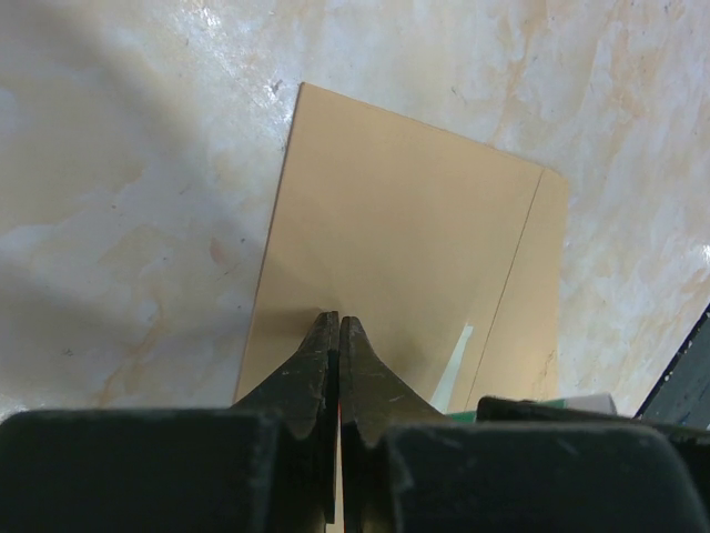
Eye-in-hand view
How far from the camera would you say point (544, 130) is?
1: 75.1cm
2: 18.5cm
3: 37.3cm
2
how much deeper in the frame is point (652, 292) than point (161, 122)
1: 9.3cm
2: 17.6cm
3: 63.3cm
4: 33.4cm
2
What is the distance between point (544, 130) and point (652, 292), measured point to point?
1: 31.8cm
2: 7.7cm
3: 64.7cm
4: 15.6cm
4
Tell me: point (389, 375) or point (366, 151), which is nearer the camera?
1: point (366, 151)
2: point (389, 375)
2
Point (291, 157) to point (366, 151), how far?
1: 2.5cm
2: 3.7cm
1
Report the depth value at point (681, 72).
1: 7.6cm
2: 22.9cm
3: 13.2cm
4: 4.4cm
2
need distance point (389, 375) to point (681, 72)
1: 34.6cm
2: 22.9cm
2
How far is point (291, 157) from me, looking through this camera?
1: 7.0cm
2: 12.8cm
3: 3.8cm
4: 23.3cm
2
